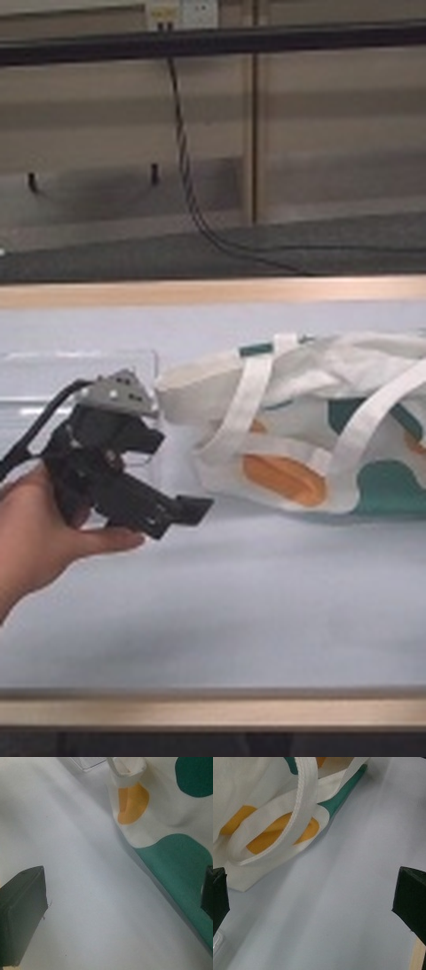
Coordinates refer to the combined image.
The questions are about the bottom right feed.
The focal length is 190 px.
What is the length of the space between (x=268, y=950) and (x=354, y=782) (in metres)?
0.30

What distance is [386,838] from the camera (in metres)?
0.31

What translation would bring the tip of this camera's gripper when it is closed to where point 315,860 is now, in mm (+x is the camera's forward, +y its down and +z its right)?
(151, -12, 0)

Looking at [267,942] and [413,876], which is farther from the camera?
[267,942]

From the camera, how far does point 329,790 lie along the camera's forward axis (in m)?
0.21

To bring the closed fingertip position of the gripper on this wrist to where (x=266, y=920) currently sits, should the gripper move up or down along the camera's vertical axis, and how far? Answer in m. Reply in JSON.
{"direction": "down", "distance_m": 0.058}

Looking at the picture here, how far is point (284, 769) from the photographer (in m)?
0.21

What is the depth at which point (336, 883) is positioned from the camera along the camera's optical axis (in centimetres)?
25.6

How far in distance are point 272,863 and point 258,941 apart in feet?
0.30

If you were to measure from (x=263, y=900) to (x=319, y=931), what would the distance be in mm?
74

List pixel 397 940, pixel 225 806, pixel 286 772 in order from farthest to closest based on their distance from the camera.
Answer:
1. pixel 397 940
2. pixel 286 772
3. pixel 225 806

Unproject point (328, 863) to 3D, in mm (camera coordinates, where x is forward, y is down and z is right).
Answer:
(267, 1, 10)

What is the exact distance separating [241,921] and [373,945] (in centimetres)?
15.1

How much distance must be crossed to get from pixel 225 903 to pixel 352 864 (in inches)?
8.21

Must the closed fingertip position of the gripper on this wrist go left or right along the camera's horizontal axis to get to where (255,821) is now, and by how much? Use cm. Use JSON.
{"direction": "left", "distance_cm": 6.2}

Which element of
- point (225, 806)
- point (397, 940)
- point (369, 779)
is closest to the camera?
point (225, 806)

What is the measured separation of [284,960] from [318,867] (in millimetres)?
120

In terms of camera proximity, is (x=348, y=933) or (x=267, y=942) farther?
(x=348, y=933)

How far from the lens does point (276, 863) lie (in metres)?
0.24

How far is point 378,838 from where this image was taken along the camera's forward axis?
12.19 inches

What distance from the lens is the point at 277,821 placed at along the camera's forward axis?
0.22 m

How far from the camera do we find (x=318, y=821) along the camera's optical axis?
0.868ft

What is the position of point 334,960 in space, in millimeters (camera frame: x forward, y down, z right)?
(211, 105, 16)

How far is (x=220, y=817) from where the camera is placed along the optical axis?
111mm

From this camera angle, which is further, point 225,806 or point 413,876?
point 225,806

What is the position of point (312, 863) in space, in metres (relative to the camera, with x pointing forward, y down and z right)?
(0.262, 0.001, -0.010)

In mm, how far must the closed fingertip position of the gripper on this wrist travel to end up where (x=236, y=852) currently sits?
118
